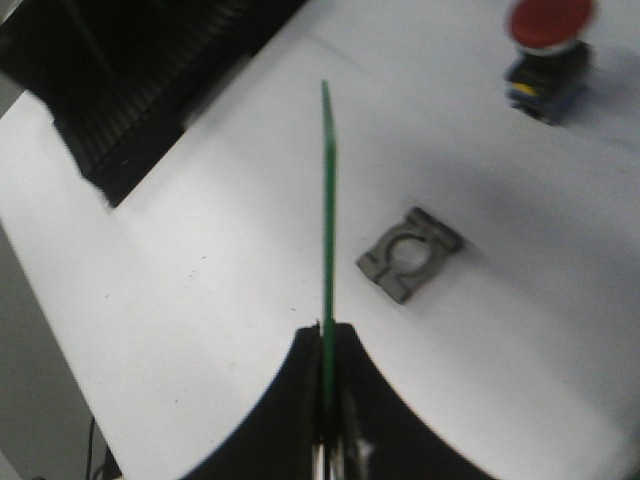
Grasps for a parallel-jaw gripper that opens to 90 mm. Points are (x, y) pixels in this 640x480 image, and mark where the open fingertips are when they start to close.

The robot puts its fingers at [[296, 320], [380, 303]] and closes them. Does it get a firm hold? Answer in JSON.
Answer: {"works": false, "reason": "off_balance"}

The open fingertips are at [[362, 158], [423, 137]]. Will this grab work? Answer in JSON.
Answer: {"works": false, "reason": "misses"}

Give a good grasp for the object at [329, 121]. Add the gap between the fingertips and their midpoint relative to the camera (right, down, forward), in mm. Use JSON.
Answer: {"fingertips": [[310, 213], [367, 193]], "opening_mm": 39, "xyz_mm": [13, -15, 308]}

